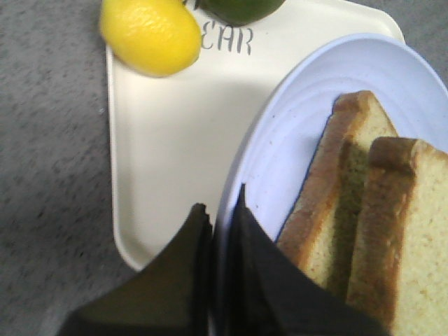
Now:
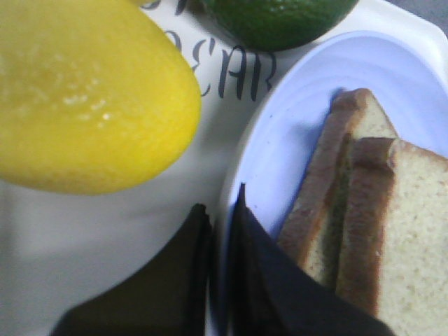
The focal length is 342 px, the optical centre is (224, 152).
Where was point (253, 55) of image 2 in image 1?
[238, 29]
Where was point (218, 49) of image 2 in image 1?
[217, 26]
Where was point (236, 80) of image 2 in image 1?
[227, 41]
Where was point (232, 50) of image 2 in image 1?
[225, 26]
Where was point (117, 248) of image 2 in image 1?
[168, 113]
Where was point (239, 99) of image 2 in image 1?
[230, 51]
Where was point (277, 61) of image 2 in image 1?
[254, 32]
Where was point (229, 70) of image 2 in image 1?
[223, 37]
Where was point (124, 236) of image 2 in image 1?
[171, 108]
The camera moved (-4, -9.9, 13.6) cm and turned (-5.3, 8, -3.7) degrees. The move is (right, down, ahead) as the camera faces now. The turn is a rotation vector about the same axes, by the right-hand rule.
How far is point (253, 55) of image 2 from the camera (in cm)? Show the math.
Match in image 1: (238, 29)
Lens distortion: small
Without the rotation = (238, 29) rotated by (5.3, -8, 3.7) degrees = (199, -9)
Parallax in y = -9 - 55 = -64 px
Pixels from centre = -9 - 152 = -161 px
Depth = (focal length * move down - pixels from centre * move ahead) / parallax = (342 * (-9.9) - (-161) * 13.6) / (-64) = (-3385.8 - (-2189.6)) / (-64) = -1196.2 / (-64) = 18.7 cm
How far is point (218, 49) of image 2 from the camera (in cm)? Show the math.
Match in image 1: (217, 26)
Lens distortion: small
Without the rotation = (217, 26) rotated by (5.3, -8, 3.7) degrees = (177, -15)
Parallax in y = -15 - 49 = -64 px
Pixels from centre = -15 - 152 = -167 px
Depth = (focal length * move down - pixels from centre * move ahead) / parallax = (342 * (-9.9) - (-167) * 13.6) / (-64) = (-3385.8 - (-2271.2)) / (-64) = -1114.6 / (-64) = 17.4 cm
